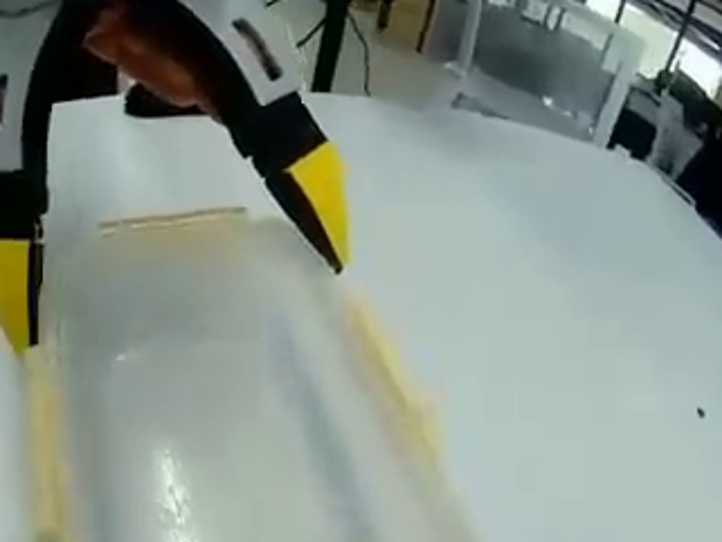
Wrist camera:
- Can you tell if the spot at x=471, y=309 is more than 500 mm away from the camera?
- no
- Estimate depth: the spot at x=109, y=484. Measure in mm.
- 142 mm
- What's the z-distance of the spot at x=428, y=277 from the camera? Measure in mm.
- 323 mm
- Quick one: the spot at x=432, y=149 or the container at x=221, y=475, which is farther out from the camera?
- the spot at x=432, y=149
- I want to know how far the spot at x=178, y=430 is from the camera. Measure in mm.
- 164 mm
